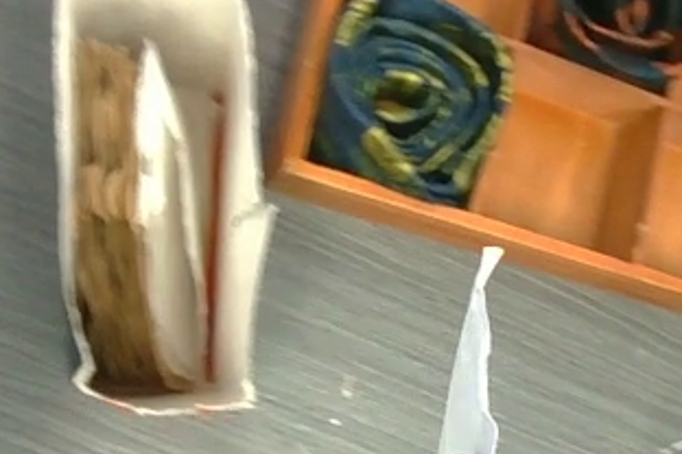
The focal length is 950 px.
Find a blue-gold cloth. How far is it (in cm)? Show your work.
Position in the image: (422, 70)
Opposite edges: (380, 182), (444, 0)
Span in pixels = sqrt((444 - 380)^2 + (182 - 0)^2) = 193 px
Physical span ≈ 8.6 cm
Depth = focal length * physical span / span in pixels = 950 * 8.6 / 193 = 42.3 cm
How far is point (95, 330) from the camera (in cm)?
33.7
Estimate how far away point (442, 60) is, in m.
0.422
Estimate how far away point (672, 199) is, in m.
0.511
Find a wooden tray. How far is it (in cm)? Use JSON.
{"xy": [635, 195], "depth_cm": 46.8}
